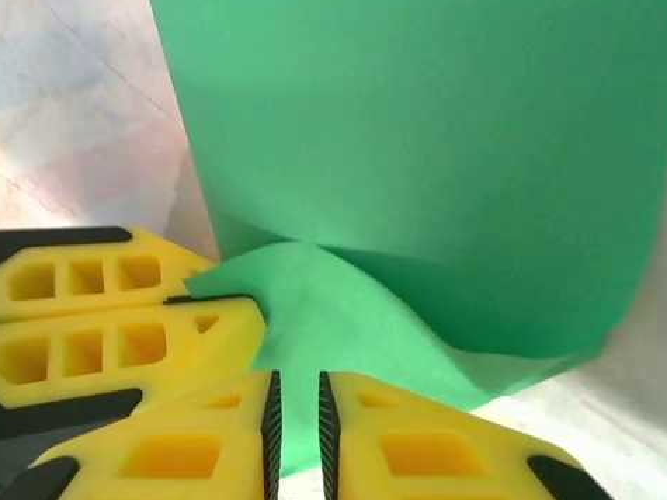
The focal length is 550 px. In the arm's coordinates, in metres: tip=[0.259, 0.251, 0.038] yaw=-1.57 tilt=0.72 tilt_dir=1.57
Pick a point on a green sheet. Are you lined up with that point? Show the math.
Green sheet: pixel (333, 320)
Where the gripper would land, going straight down: (388, 317)
Error right in the image ≈ -0.015 m
Error up in the image ≈ -0.010 m
Image right, in the arm's axes = (cos(yaw), sin(yaw)) = (cos(-1.57), sin(-1.57)) = (0.001, -1.000)
Image up, in the arm's axes = (-sin(yaw), cos(yaw)) = (1.000, 0.001)
Move = error right · image right + error up · image up = -0.015 · (0.001, -1.000) + (-0.010) · (1.000, 0.001) = (-0.010, 0.015) m
New position = tip + move = (0.259, 0.251) + (-0.010, 0.015) = (0.249, 0.266) m
Length of the move = √((-0.010)² + 0.015²) = 0.018 m
Lined up (within 0.02 m)? 0.018 < 0.02, so yes
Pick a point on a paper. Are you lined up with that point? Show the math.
Paper: pixel (427, 47)
Where the gripper would land, going straight down: (388, 317)
Error right in the image ≈ 0.002 m
Error up in the image ≈ 0.054 m
Image right, in the arm's axes = (cos(yaw), sin(yaw)) = (cos(-1.57), sin(-1.57)) = (0.001, -1.000)
Image up, in the arm's axes = (-sin(yaw), cos(yaw)) = (1.000, 0.001)
Move = error right · image right + error up · image up = 0.002 · (0.001, -1.000) + 0.054 · (1.000, 0.001) = (0.054, -0.002) m
New position = tip + move = (0.259, 0.251) + (0.054, -0.002) = (0.313, 0.249) m
Length of the move = √(0.054² + (-0.002)²) = 0.054 m
Lined up (within 0.02 m)? 0.054 ≥ 0.02, so no
